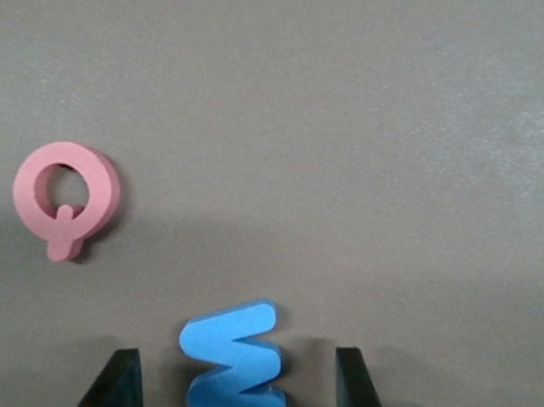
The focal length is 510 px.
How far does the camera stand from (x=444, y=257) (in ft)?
0.550

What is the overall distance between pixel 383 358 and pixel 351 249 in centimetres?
3.7

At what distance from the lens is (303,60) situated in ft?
0.551

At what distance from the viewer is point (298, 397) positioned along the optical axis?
172 mm

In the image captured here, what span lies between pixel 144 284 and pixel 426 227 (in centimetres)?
9.5

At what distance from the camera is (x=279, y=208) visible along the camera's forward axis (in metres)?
0.170

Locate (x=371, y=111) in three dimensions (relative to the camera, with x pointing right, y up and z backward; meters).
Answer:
(0.033, 0.030, -0.167)

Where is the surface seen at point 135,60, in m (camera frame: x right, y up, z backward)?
(-0.046, 0.049, -0.171)

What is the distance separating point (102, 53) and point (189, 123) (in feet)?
0.127

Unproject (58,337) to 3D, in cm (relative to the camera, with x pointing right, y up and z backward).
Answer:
(-7.2, -4.6, -17.5)

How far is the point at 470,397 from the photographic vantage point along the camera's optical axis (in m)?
0.168

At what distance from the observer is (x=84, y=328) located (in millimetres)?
175

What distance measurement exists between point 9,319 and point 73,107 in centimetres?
7.6

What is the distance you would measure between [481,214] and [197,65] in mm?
106

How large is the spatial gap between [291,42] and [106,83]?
0.064 m

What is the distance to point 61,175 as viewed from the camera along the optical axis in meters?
0.171

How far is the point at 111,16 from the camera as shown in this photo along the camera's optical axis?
0.171 m

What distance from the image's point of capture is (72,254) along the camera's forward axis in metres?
0.166
